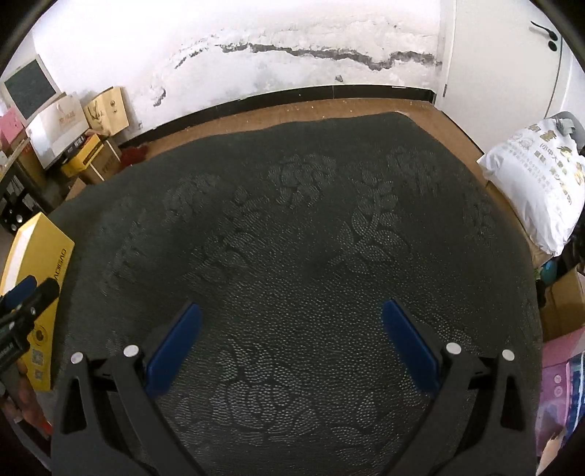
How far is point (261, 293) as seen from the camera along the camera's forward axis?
0.206m

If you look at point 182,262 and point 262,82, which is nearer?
point 182,262

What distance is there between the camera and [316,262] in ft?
0.711

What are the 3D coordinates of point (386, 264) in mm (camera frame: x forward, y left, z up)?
(206, -91, -25)

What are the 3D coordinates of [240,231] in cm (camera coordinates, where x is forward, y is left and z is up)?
(24.7, 6.0, 0.8)

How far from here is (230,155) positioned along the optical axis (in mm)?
330

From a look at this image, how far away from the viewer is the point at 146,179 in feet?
1.108

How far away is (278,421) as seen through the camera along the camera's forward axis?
141 millimetres

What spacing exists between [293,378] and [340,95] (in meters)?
1.627

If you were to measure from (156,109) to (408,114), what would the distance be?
174.4 cm

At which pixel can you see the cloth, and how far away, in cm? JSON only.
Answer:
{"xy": [311, 238], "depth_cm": 23.2}

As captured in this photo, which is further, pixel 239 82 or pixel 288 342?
pixel 239 82

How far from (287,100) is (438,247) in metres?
1.479

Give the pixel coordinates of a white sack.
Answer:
[541, 190]

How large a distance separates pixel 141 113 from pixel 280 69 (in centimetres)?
105.0

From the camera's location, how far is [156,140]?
4.540 ft

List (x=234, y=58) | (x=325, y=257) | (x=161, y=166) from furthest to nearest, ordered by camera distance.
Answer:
(x=234, y=58)
(x=161, y=166)
(x=325, y=257)

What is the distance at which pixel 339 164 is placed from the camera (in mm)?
288

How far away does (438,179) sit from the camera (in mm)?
259
